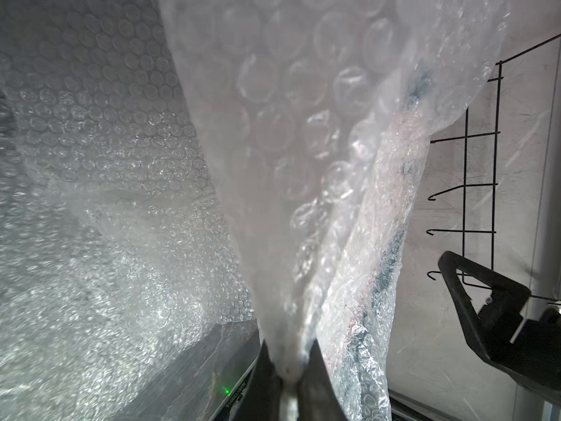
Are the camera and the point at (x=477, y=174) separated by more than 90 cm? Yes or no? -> no
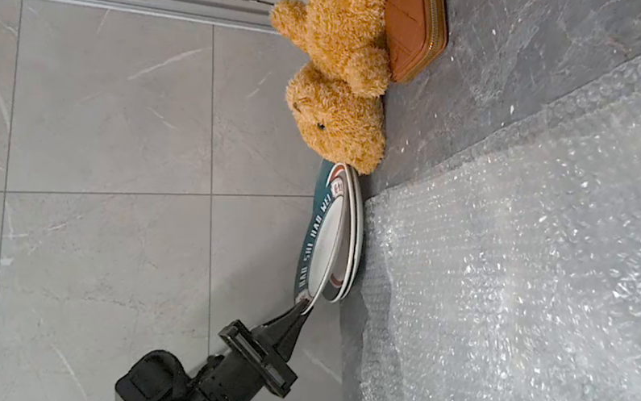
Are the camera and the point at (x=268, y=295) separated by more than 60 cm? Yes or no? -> yes
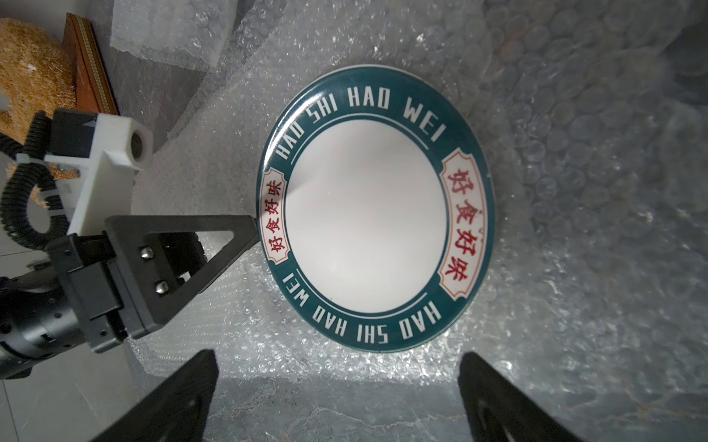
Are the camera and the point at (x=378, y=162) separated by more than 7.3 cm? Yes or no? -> yes
